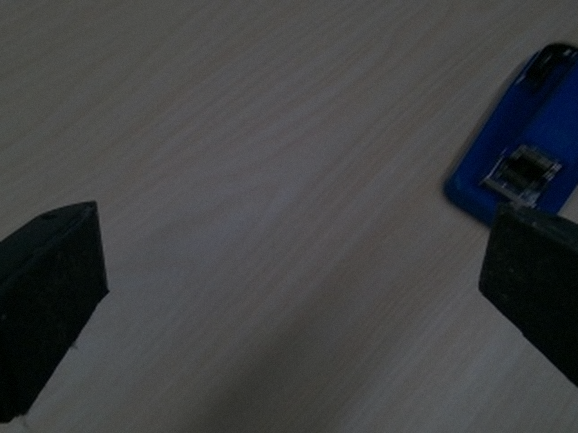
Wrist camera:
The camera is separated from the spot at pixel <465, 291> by 18.1 cm.
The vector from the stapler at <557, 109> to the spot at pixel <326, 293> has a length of 13.1 cm.
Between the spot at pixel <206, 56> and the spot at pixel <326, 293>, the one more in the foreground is the spot at pixel <326, 293>.
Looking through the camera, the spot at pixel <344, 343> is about 16.6 cm away.
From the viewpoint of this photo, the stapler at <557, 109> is 18.0 cm away.
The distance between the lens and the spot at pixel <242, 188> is 19.7 cm.
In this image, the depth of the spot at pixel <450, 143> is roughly 22.0 cm.
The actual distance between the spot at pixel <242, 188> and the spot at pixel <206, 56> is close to 9.8 cm.
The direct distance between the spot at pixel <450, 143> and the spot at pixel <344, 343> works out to 12.6 cm.
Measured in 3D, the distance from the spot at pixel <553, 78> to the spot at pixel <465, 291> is 14.0 cm.
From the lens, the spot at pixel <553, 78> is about 22.9 cm away.
